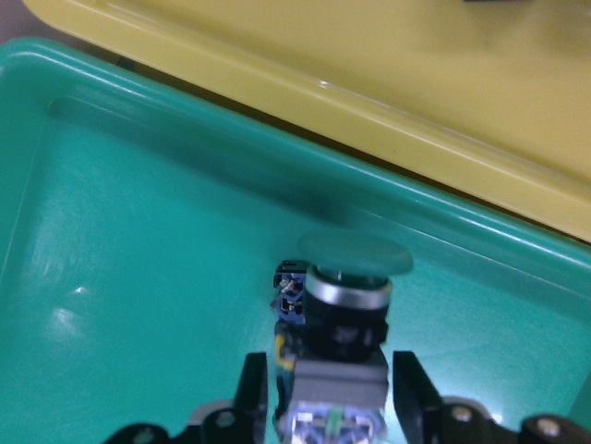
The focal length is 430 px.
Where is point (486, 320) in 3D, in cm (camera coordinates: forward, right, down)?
(20.4, 9.0, 4.7)

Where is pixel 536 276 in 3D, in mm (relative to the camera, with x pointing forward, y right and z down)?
(198, 110, 25)

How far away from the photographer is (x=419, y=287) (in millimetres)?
205

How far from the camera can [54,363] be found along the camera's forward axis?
22.7 cm

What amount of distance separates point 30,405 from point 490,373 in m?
0.240

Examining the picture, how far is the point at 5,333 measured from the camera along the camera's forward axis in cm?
22.7

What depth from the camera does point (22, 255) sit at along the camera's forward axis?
0.723 feet

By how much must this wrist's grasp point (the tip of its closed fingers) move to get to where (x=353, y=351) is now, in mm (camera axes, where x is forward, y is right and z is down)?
(-27, 6, -17)

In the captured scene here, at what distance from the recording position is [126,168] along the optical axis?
0.691 feet

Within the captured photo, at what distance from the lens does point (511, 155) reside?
7.67 inches

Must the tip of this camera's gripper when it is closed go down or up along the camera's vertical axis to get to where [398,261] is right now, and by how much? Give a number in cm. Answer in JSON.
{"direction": "up", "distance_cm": 4.4}

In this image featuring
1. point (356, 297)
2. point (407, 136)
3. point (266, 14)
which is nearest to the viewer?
point (356, 297)

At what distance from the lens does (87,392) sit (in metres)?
0.228

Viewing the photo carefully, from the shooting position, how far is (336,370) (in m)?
0.132

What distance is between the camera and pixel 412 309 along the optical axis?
0.678 ft

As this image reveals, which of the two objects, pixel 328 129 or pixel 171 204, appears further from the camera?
pixel 171 204

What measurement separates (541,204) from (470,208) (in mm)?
27

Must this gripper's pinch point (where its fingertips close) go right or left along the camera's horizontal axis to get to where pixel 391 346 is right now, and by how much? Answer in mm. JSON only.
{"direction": "right", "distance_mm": 34}

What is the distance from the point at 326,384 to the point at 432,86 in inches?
5.47

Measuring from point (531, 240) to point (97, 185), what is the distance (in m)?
0.201

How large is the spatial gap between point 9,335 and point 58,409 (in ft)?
0.156

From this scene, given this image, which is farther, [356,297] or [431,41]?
[431,41]

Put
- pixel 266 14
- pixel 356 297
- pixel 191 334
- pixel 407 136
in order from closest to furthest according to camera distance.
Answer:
pixel 356 297 < pixel 407 136 < pixel 266 14 < pixel 191 334

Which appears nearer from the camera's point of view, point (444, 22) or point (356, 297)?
point (356, 297)

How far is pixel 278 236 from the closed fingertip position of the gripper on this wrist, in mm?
73

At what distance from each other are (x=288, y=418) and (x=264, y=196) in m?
0.103

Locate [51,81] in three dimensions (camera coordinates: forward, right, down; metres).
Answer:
(0.197, -0.113, -0.064)
